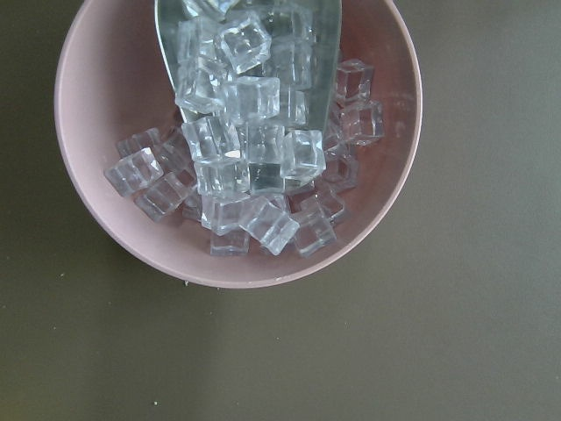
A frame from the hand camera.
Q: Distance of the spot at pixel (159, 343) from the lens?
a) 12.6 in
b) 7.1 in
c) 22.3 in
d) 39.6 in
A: a
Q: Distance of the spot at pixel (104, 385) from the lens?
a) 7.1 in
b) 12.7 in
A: b
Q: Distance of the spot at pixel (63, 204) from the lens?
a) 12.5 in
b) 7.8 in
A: a
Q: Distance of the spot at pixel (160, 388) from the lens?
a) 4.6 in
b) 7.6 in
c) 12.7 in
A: c
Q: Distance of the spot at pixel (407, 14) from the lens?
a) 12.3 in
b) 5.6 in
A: a
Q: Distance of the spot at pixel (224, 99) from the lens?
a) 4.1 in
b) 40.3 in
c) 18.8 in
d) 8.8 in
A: d
